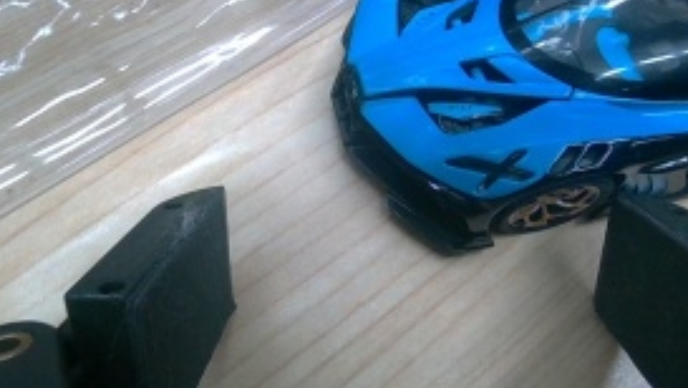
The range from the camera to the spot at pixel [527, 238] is 11.0 cm.
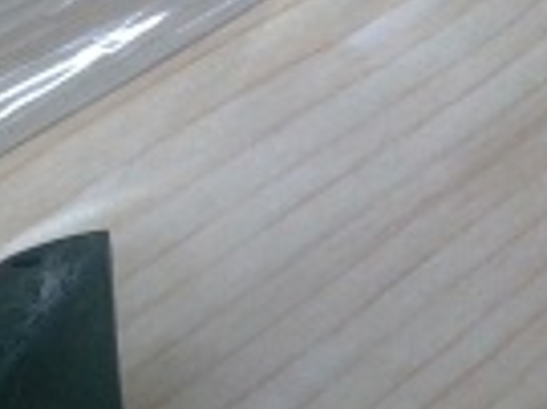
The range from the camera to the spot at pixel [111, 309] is 8.9 cm.
